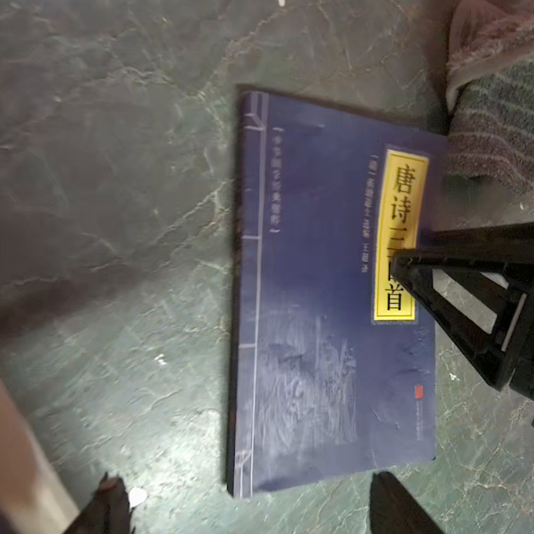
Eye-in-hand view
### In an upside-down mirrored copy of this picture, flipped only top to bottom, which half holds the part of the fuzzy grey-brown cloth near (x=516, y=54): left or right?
right

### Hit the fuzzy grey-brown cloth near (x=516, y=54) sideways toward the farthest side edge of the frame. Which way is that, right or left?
left

